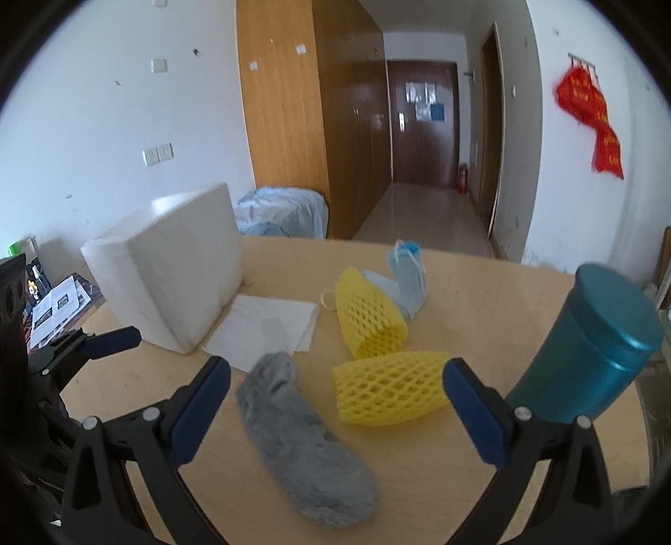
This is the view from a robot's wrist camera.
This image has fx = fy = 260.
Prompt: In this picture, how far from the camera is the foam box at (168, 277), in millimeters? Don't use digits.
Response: two hundred thirty-one millimetres

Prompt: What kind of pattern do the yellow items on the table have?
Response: They have an open, net-like mesh pattern.

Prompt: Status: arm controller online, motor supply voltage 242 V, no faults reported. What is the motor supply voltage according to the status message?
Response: The motor supply voltage is 242 V.

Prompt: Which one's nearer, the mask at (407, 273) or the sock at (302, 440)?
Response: the sock

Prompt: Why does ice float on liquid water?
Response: Ice floats because it is less dense than liquid water.

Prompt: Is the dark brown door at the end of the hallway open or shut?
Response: Shut

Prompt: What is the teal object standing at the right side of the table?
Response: A cylindrical container with a lid

